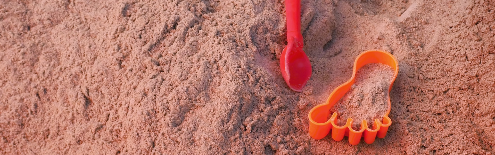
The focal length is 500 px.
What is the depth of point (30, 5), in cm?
65.3
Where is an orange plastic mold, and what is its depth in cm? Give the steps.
Location: (339, 92)
Opposite edges: (318, 139), (390, 54)
Span in the image = sqrt((390 - 318)^2 + (139 - 54)^2) = 111 px
Real span: about 13.0 cm
Distance from the camera = focal length * real span / span in the image = 500 * 13.0 / 111 = 58.6 cm
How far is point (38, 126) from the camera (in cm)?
59.1
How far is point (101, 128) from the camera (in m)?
0.580
